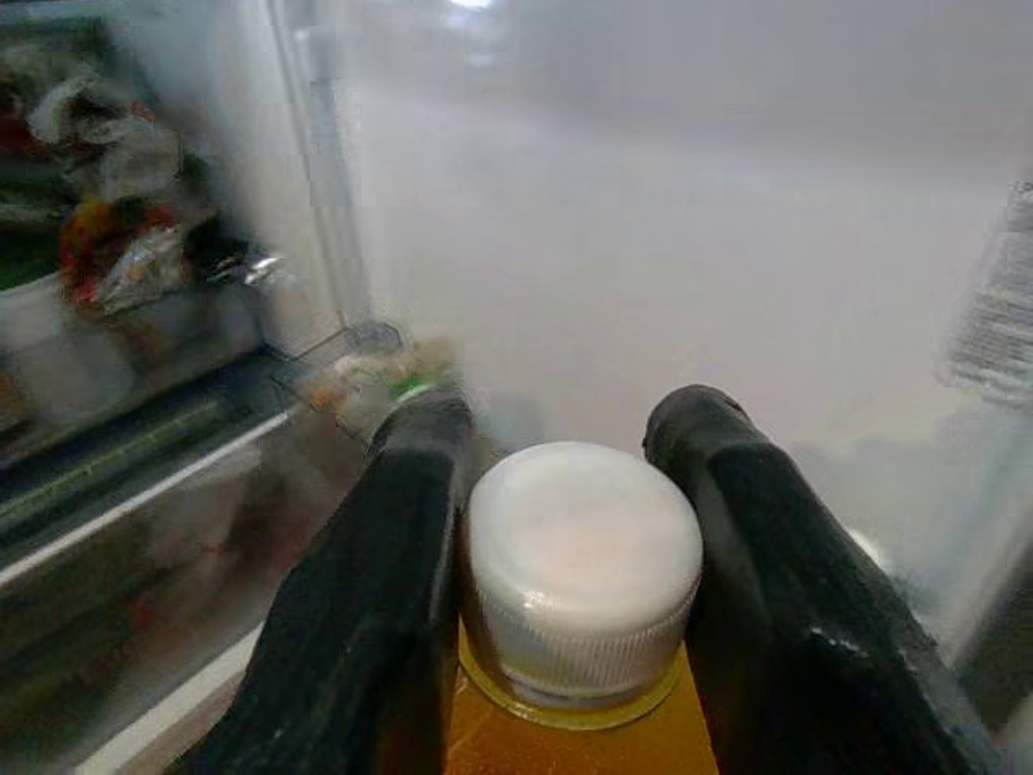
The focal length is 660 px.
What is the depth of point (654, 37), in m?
0.308
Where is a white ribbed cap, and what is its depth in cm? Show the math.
Pixel: (583, 540)
Edges: (583, 443), (583, 706)
Apparent size = 706 − 443 = 263 px
Physical size ≈ 3.0 cm
Distance = focal length × physical size / apparent size = 660 × 3.0 / 263 = 7.5 cm
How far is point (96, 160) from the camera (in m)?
0.622
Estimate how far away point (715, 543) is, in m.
0.069
